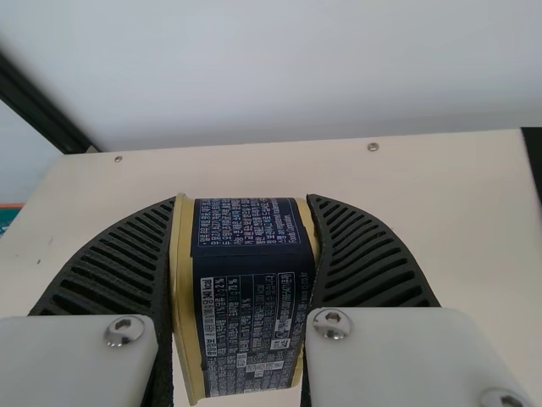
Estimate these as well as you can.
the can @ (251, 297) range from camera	95mm
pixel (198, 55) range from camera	452mm
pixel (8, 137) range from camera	714mm
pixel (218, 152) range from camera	521mm
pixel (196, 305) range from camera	93mm
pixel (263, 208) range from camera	115mm
